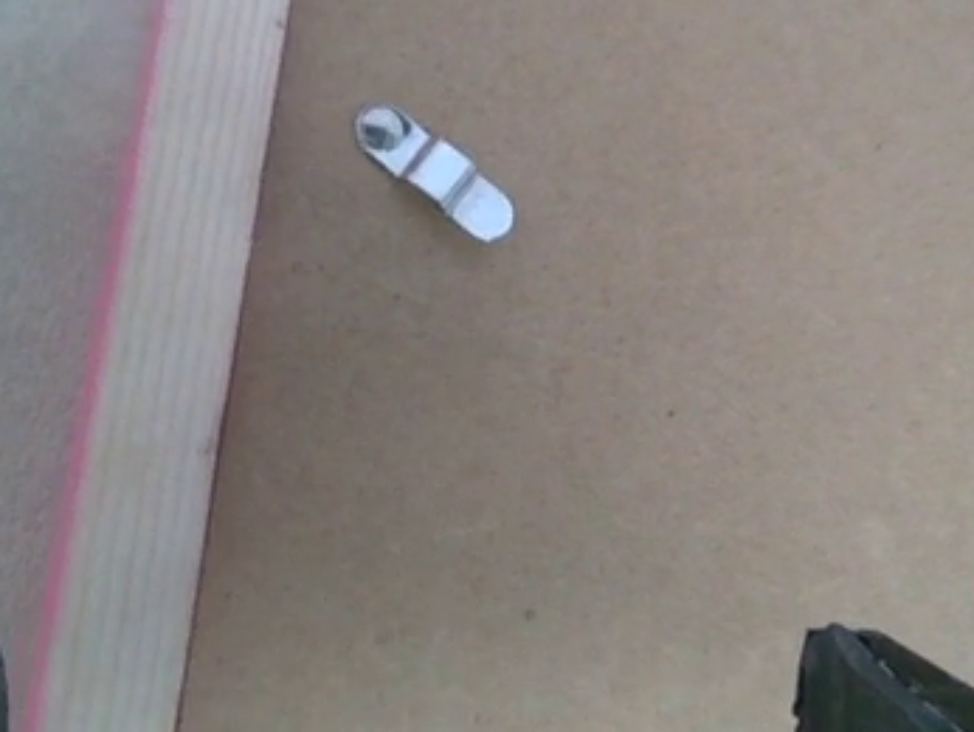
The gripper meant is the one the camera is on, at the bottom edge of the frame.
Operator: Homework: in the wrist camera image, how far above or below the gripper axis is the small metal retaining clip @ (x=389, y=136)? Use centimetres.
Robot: 2.7 centimeters up
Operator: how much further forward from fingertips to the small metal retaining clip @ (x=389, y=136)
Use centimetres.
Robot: 7.8 centimeters
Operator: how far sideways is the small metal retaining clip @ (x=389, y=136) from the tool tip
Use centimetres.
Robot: 0.2 centimeters to the left
